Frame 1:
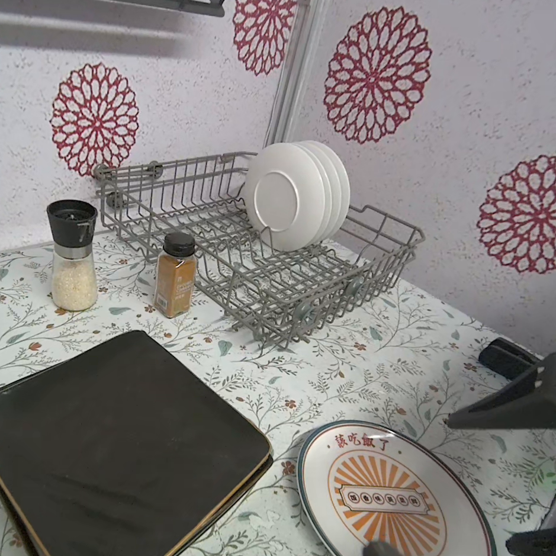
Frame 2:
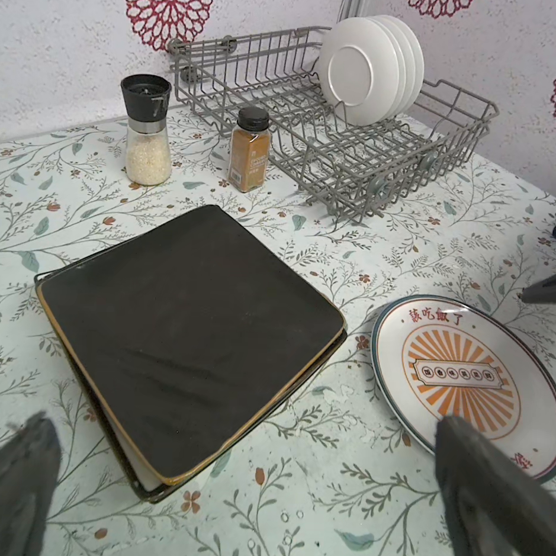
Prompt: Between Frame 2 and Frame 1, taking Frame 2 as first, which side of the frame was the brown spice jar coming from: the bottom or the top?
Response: the top

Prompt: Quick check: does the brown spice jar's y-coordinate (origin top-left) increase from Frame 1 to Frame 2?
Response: no

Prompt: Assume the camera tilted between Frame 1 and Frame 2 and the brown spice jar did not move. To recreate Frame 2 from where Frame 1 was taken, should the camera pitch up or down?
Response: down

